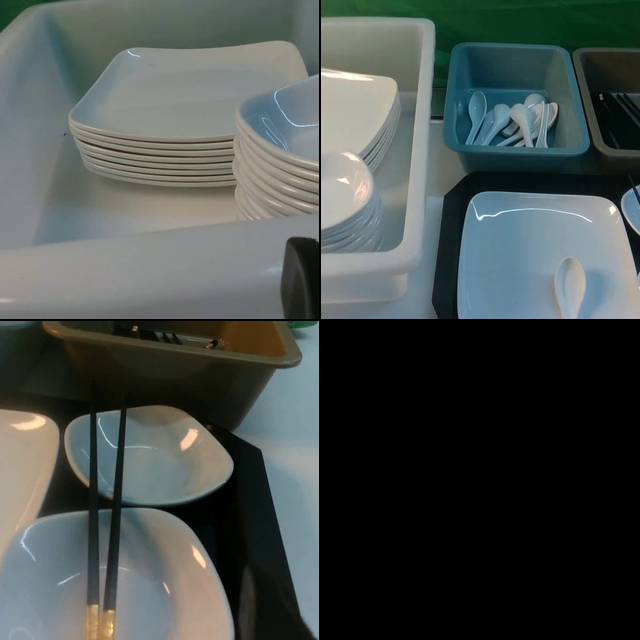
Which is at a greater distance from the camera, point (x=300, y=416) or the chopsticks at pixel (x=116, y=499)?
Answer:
Point (x=300, y=416) is further away.
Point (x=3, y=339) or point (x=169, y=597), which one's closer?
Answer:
Point (x=169, y=597).
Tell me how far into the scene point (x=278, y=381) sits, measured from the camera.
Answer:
The camera is 52.5 centimetres from point (x=278, y=381).
